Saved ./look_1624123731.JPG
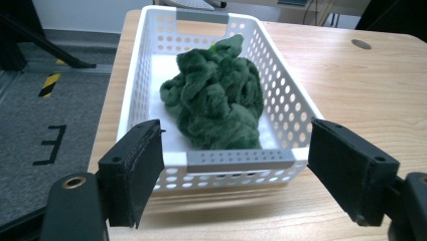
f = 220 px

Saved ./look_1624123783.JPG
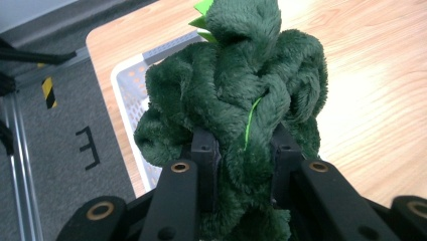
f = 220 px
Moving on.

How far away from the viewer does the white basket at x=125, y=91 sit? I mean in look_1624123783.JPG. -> Roughly 28.6 centimeters.
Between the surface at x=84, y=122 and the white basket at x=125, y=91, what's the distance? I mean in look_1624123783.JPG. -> Roughly 88.7 centimeters.
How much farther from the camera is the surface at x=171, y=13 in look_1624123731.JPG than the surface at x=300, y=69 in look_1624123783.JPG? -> 22.6 centimeters.
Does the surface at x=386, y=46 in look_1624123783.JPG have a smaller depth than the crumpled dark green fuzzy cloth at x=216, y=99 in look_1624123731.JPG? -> No.
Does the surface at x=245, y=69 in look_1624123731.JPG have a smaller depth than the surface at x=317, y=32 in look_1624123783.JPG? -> Yes.
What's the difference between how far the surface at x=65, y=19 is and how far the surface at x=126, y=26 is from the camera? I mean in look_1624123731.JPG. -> Roughly 87.2 centimeters.
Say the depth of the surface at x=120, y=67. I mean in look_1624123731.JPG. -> Roughly 32.5 centimeters.
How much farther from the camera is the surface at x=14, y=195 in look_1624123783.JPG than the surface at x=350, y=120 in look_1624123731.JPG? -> 61.7 centimeters.
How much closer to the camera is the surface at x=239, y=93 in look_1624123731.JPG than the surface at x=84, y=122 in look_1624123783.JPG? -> 78.5 centimeters.
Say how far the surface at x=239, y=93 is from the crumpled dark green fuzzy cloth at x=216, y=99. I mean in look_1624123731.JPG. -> Roughly 5.4 centimeters.
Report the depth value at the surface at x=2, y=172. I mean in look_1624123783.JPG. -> Roughly 98.5 centimeters.
